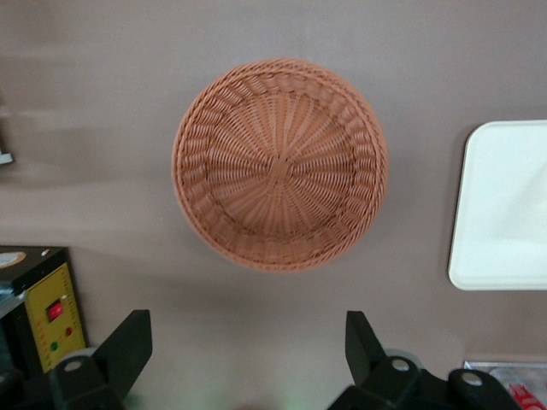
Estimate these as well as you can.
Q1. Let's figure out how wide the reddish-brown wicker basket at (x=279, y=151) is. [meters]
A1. Somewhere near 0.289 m.

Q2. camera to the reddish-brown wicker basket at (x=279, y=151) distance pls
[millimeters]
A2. I'd say 480 mm.

